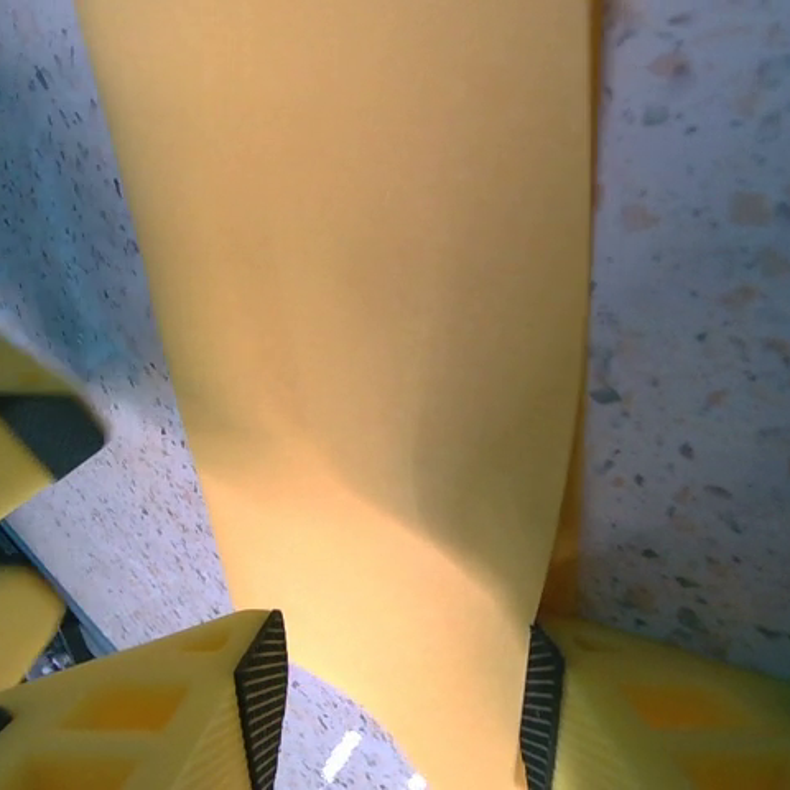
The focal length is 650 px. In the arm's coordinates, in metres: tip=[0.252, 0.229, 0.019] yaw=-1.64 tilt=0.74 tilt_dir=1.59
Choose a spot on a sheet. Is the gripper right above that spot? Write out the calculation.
Sheet: pixel (356, 297)
Going straight down, the gripper lands at: (452, 592)
Gap right in the picture ~ -0.017 m
Gap up in the picture ~ 0.045 m
Picture right, in the arm's axes = (cos(yaw), sin(yaw)) = (cos(-1.64), sin(-1.64)) = (-0.069, -0.998)
Picture up, in the arm's axes = (-sin(yaw), cos(yaw)) = (0.998, -0.069)
Move = gap right * picture right + gap up * picture up = -0.017 * (-0.069, -0.998) + 0.045 * (0.998, -0.069) = (0.046, 0.014) m
Target = tip + move = (0.252, 0.229) + (0.046, 0.014) = (0.298, 0.243) m
Length of the move = sqrt(0.046**2 + 0.014**2) = 0.048 m
Lined up (within 0.02 m)? 0.048 >= 0.02, so no
